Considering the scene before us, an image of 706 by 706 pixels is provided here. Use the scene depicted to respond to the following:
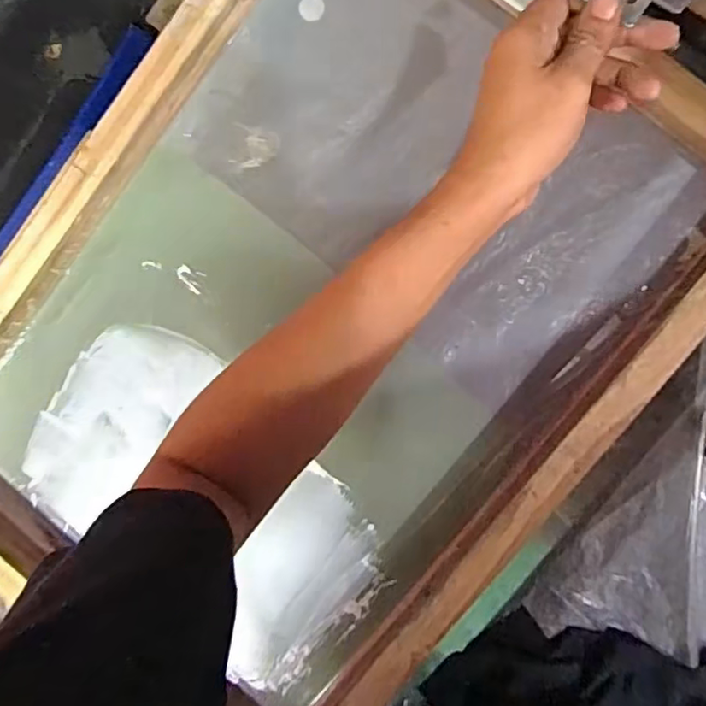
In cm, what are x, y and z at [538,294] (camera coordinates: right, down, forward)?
(14.8, -4.8, 48.5)

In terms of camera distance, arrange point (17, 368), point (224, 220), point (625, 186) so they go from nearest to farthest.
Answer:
point (625, 186)
point (224, 220)
point (17, 368)

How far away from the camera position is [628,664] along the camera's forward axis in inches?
20.59

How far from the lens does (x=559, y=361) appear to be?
19.29 inches

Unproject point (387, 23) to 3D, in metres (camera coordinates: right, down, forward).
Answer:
(0.027, -0.262, 0.457)

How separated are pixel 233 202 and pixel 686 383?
38.8 cm

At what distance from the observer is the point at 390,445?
1.681 ft

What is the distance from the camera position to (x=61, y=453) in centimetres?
56.6

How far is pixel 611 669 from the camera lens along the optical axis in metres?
0.527

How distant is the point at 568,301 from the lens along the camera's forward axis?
0.482 m

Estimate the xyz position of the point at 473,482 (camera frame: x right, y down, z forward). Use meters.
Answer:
(0.098, 0.101, 0.513)

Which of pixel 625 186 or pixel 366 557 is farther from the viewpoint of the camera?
pixel 366 557

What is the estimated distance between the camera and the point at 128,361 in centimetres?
53.7

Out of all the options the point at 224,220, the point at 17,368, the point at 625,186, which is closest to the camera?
the point at 625,186

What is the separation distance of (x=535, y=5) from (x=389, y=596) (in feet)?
1.503

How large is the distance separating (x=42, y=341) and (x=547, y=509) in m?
0.462

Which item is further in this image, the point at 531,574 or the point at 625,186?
the point at 531,574

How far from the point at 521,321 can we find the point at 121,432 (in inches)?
14.07

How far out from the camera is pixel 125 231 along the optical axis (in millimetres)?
519

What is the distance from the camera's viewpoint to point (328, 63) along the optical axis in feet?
1.551

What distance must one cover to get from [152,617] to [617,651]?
39.2cm

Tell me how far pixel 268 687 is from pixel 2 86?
0.760 m
